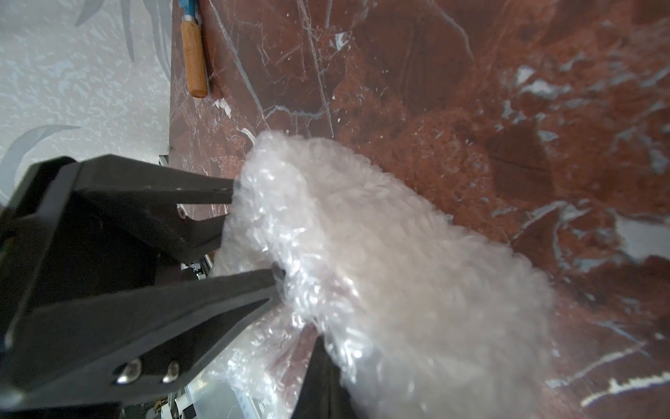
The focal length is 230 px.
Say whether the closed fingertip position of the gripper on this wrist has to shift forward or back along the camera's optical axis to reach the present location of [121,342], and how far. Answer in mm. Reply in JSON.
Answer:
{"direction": "back", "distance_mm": 31}

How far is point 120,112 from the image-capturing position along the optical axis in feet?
1.506

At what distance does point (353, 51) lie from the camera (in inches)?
5.96

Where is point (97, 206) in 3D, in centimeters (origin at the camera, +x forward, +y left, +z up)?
(9.6, 9.4, 0.2)

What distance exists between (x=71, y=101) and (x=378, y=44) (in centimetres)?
55.7

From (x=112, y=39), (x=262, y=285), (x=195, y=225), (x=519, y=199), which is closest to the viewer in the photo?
(x=262, y=285)

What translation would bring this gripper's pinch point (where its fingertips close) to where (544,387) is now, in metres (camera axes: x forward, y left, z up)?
(0.010, -0.097, -0.024)

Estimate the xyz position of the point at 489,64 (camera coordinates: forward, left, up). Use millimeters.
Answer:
(104, -72, 60)

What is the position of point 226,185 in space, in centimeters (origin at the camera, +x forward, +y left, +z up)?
(10.9, 4.7, 1.1)

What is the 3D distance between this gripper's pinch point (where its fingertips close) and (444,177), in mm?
95

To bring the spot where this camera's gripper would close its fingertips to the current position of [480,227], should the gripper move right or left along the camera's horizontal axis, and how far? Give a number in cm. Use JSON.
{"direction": "right", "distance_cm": 7.4}

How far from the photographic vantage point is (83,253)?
8.7cm

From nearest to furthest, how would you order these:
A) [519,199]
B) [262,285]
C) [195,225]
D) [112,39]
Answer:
[262,285] < [519,199] < [195,225] < [112,39]

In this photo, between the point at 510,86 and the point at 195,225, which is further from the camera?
the point at 195,225

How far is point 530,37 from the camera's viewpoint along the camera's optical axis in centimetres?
9.4

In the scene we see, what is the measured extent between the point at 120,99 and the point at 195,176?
510mm

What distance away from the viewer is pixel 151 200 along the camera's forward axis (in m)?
0.101

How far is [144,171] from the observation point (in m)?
0.101

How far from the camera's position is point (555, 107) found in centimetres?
9.2

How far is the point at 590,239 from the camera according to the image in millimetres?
90

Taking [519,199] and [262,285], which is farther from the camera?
[519,199]

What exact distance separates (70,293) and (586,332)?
0.631ft

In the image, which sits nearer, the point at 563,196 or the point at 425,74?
the point at 563,196

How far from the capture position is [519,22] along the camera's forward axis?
0.096m

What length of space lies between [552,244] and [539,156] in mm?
34

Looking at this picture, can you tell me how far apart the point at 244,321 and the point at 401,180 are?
0.350 feet

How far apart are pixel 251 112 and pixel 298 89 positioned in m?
0.078
